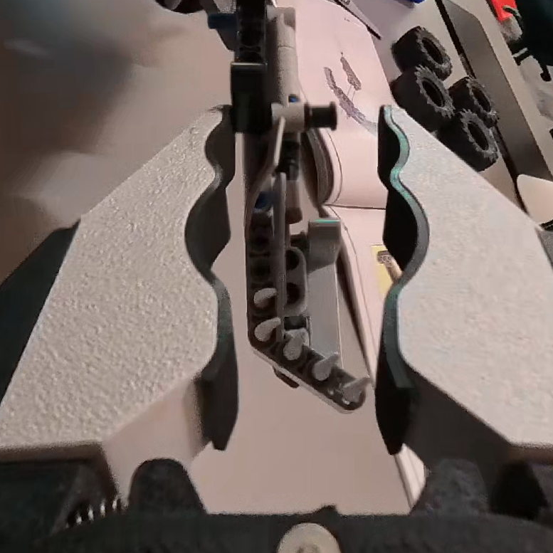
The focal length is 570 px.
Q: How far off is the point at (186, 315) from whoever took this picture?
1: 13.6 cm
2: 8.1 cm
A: 2
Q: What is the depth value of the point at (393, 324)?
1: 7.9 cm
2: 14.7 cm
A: 1
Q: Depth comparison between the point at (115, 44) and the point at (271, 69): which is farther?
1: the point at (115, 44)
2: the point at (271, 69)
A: 1
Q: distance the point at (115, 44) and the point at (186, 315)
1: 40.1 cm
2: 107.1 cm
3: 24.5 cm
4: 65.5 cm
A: 3
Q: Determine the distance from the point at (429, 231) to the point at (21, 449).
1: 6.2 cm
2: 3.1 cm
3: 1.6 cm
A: 1
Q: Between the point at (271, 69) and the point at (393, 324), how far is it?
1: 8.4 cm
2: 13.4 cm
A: 1
